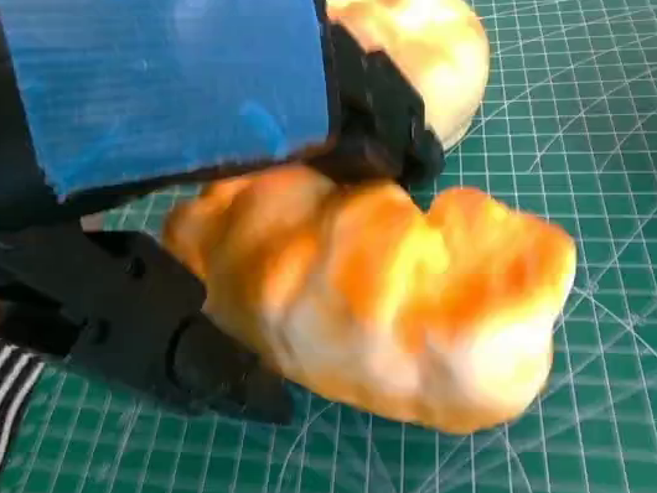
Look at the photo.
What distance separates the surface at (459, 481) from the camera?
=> About 13.3cm.
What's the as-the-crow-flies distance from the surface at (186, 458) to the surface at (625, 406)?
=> About 12.8cm.
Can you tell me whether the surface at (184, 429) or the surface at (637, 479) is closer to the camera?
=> The surface at (637, 479).
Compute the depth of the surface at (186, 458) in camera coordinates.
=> About 14.7cm.
